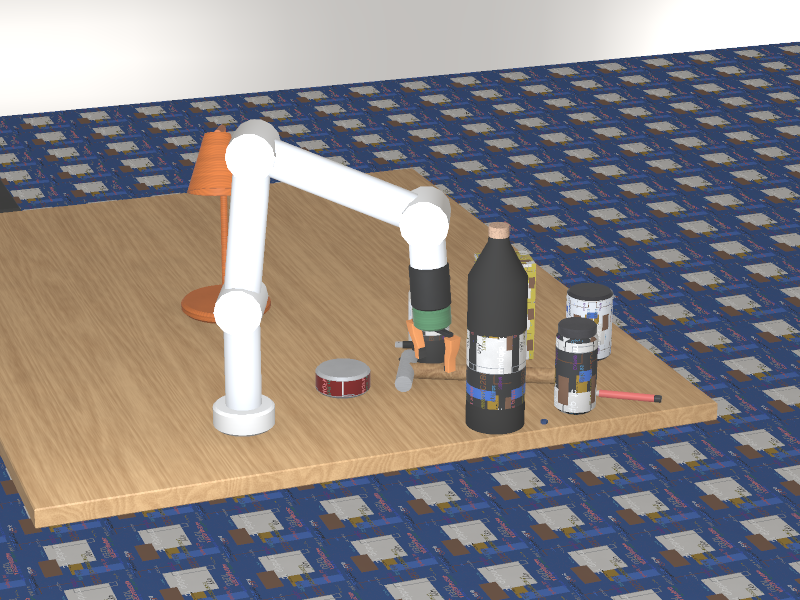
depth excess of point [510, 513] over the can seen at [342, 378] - 1.4 m.
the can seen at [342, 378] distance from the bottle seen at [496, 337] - 0.3 m.
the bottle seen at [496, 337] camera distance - 3.1 m.
